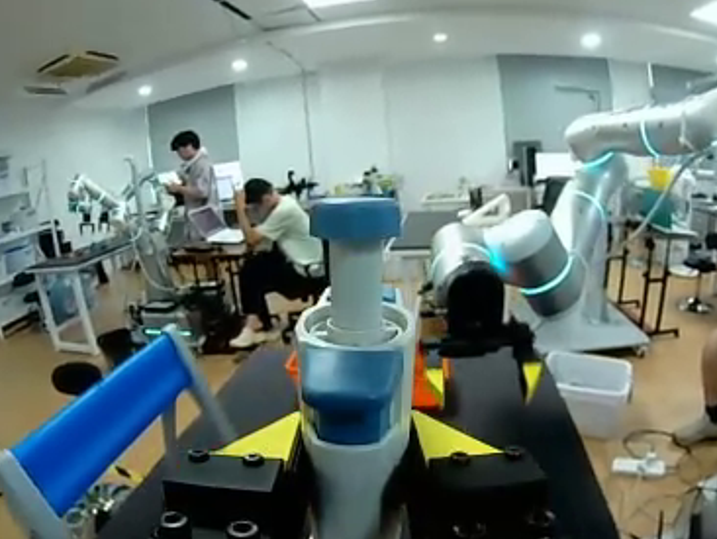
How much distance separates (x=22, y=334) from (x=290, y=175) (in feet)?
11.811

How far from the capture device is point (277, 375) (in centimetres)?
88.9

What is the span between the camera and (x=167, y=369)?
1.439 ft

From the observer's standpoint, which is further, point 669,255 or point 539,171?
point 539,171

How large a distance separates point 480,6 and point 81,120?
517.4 centimetres

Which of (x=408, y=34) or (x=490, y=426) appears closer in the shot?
(x=490, y=426)

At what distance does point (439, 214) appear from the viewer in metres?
3.049

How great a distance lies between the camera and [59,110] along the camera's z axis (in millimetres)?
4104

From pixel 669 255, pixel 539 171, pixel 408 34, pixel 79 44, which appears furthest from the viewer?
pixel 539 171

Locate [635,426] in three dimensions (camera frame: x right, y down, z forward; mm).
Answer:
(1300, 741, 1536)

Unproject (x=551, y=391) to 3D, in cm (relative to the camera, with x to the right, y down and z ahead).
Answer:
(37.3, 23.6, 72.1)

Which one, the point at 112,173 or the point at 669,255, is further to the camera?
the point at 112,173

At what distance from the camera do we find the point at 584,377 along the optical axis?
5.625 ft

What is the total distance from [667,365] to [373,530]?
266.5 cm

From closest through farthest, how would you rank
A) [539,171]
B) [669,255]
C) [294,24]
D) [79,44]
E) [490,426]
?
1. [490,426]
2. [669,255]
3. [79,44]
4. [294,24]
5. [539,171]

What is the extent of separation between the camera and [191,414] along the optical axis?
2028 millimetres

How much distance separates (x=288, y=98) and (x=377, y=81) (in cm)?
124.2

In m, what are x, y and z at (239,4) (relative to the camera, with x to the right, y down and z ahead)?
(-0.972, -2.175, 2.821)

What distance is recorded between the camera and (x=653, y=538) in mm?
908

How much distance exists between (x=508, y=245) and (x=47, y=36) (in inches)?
142.89

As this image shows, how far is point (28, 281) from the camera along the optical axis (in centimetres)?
343.9

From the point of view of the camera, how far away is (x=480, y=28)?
3.725m

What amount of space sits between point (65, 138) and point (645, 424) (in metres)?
6.379
